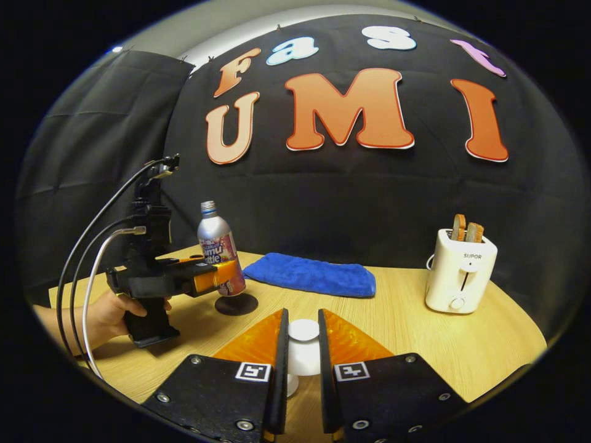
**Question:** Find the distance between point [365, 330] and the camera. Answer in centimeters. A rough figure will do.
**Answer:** 27

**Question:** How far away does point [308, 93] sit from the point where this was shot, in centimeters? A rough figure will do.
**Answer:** 48

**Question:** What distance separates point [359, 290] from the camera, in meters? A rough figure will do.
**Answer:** 0.38

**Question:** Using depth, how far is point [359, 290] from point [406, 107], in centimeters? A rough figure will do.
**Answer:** 52

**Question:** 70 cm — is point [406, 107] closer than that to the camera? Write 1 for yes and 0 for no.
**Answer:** 1

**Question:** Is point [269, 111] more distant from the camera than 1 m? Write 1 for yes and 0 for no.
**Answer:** 0

